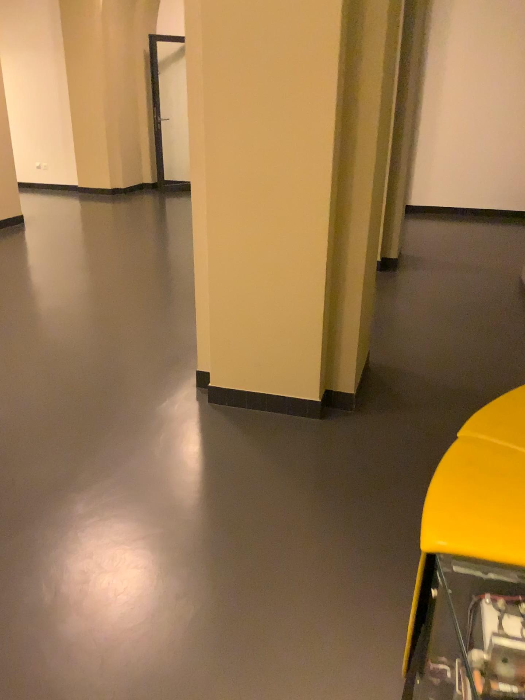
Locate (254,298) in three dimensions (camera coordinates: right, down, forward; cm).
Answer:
(-3, -20, 257)

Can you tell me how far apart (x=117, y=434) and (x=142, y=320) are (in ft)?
4.62

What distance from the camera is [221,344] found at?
2.72 metres

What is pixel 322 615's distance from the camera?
167 cm

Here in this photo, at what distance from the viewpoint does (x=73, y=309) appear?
13.1 ft

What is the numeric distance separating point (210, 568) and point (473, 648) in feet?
2.88

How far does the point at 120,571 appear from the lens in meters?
1.81

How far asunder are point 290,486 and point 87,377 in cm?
138

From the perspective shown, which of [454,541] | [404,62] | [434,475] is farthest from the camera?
[404,62]

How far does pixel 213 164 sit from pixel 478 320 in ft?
7.72

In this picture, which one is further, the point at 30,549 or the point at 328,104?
the point at 328,104

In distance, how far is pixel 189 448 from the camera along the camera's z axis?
2.46 m

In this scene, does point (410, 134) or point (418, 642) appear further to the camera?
point (410, 134)

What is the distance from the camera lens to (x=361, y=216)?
2412 millimetres

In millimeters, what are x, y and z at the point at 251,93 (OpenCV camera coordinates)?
(-38, -970, 2258)

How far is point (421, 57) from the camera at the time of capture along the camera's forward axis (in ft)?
15.1

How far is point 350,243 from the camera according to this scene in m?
2.45

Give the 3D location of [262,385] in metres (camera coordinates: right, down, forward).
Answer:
(0.01, 0.20, 2.73)

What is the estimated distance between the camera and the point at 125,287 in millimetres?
4426

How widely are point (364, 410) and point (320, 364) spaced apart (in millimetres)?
357

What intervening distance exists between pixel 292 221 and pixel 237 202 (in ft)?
0.81

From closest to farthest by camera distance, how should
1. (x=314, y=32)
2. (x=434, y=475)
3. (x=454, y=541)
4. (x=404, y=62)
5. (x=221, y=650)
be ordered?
(x=454, y=541) < (x=434, y=475) < (x=221, y=650) < (x=314, y=32) < (x=404, y=62)
